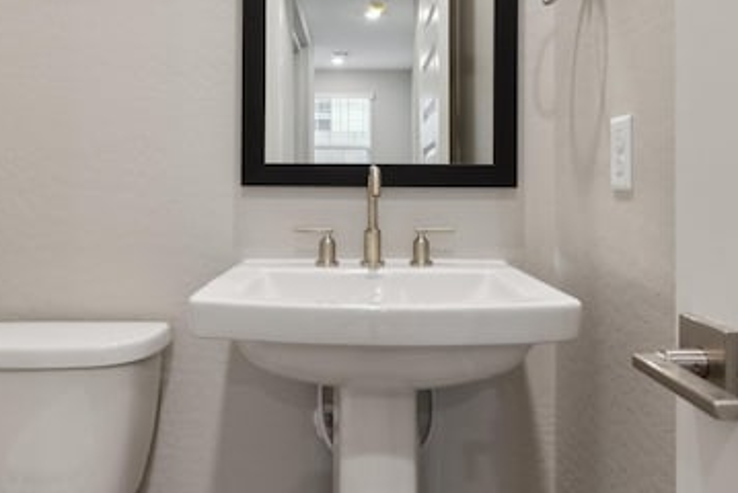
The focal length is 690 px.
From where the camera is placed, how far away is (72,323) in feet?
4.92

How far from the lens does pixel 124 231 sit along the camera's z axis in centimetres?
152

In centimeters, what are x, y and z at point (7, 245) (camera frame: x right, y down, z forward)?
(-76, -1, 153)

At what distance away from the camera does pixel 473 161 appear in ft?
4.83

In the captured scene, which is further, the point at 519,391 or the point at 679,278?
the point at 519,391

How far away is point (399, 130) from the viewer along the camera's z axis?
150 cm

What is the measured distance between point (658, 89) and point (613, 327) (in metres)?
0.41

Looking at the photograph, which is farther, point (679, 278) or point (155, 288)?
point (155, 288)

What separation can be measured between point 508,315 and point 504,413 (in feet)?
2.02

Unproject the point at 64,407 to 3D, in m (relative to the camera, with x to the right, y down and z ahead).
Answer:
(-0.55, 0.29, 1.34)

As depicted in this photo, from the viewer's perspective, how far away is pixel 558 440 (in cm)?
149

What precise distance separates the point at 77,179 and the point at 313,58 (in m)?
0.56

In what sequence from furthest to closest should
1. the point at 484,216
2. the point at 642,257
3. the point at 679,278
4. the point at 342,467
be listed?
the point at 484,216 > the point at 342,467 > the point at 642,257 > the point at 679,278

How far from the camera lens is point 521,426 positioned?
1.51 meters

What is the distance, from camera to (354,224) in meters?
1.51

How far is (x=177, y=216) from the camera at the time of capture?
4.95 feet

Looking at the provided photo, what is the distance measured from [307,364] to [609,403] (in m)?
0.51

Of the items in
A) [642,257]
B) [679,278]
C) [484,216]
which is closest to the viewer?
[679,278]

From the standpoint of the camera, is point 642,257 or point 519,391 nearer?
point 642,257

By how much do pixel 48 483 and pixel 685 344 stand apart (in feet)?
3.96

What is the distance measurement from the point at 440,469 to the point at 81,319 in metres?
0.83

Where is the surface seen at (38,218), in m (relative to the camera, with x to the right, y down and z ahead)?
(-0.70, -0.06, 1.52)

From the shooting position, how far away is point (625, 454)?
42.6 inches
